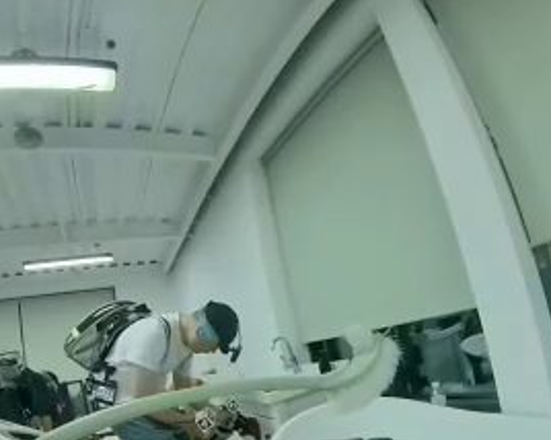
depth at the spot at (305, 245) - 2.21 m
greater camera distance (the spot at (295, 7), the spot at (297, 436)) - the spot at (295, 7)
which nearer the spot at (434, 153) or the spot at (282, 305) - the spot at (434, 153)
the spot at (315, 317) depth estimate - 2.08 m
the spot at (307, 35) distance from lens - 1.99 m
